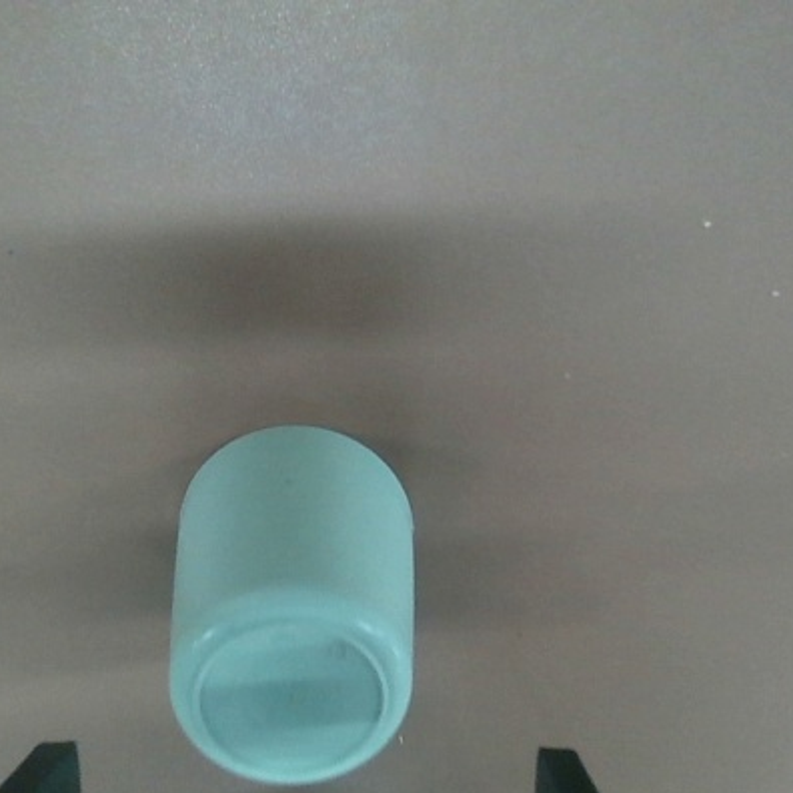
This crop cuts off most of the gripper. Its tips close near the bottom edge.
Input: Tell me the up/down offset of the cup seen at 297,603 relative to the end effector's line of sight in the wrist image. Use a full sentence.
Output: In end-effector coordinates, the vertical delta from the gripper's pointing axis to the cup seen at 297,603 is 3.3 cm up.
Input: Sideways, where's the cup seen at 297,603 compared to the fingertips? Use a full sentence.
Output: The left/right gap between the gripper fingers and the cup seen at 297,603 measures 0.4 cm to the left.
Input: Along the approach vector, what's the offset from the TCP to the cup seen at 297,603? Use a full sentence.
Output: The along-axis distance from the fingertips to the cup seen at 297,603 works out to 0.9 cm.
